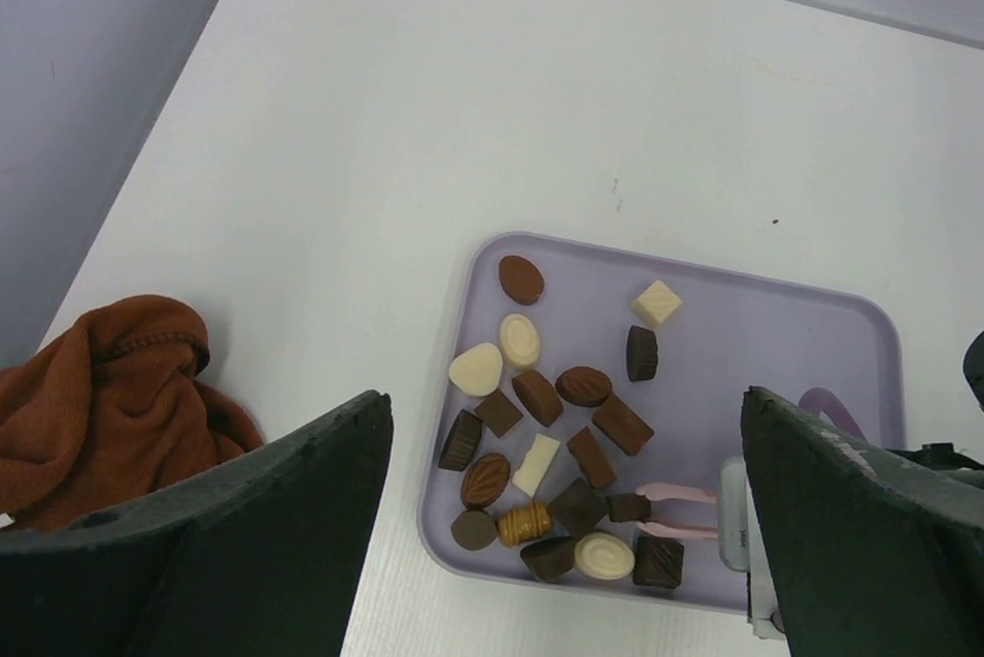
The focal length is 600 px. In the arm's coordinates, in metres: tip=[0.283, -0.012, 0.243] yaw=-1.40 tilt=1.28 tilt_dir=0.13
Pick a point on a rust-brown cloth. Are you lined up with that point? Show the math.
Rust-brown cloth: pixel (103, 424)
Going straight down, the gripper lands at: (521, 501)
Gap right in the picture ~ -0.207 m
Gap up in the picture ~ 0.030 m
Picture right, in the arm's axes = (cos(yaw), sin(yaw)) = (cos(-1.40), sin(-1.40)) = (0.170, -0.985)
Picture up, in the arm's axes = (-sin(yaw), cos(yaw)) = (0.985, 0.170)
Move = gap right * picture right + gap up * picture up = -0.207 * (0.170, -0.985) + 0.030 * (0.985, 0.170) = (-0.006, 0.209) m
New position = tip + move = (0.283, -0.012) + (-0.006, 0.209) = (0.277, 0.197) m
Distance to move = sqrt((-0.006)**2 + 0.209**2) = 0.209 m
Lined up (within 0.02 m)? 0.209 >= 0.02, so no
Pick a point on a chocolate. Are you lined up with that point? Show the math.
Chocolate: pixel (536, 393)
Going straight down, the gripper lands at: (521, 501)
Gap right in the picture ~ 0.007 m
Gap up in the picture ~ 0.062 m
Picture right, in the arm's axes = (cos(yaw), sin(yaw)) = (cos(-1.40), sin(-1.40)) = (0.170, -0.985)
Picture up, in the arm's axes = (-sin(yaw), cos(yaw)) = (0.985, 0.170)
Move = gap right * picture right + gap up * picture up = 0.007 * (0.170, -0.985) + 0.062 * (0.985, 0.170) = (0.062, 0.004) m
New position = tip + move = (0.283, -0.012) + (0.062, 0.004) = (0.345, -0.008) m
Distance to move = sqrt(0.062**2 + 0.004**2) = 0.062 m
Lined up (within 0.02 m)? 0.062 >= 0.02, so no
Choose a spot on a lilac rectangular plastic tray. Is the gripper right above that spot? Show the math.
Lilac rectangular plastic tray: pixel (794, 338)
Going straight down, the gripper lands at: (521, 501)
Gap right in the picture ~ 0.190 m
Gap up in the picture ~ 0.112 m
Picture right, in the arm's axes = (cos(yaw), sin(yaw)) = (cos(-1.40), sin(-1.40)) = (0.170, -0.985)
Picture up, in the arm's axes = (-sin(yaw), cos(yaw)) = (0.985, 0.170)
Move = gap right * picture right + gap up * picture up = 0.190 * (0.170, -0.985) + 0.112 * (0.985, 0.170) = (0.143, -0.168) m
New position = tip + move = (0.283, -0.012) + (0.143, -0.168) = (0.426, -0.180) m
Distance to move = sqrt(0.143**2 + (-0.168)**2) = 0.221 m
Lined up (within 0.02 m)? 0.221 >= 0.02, so no
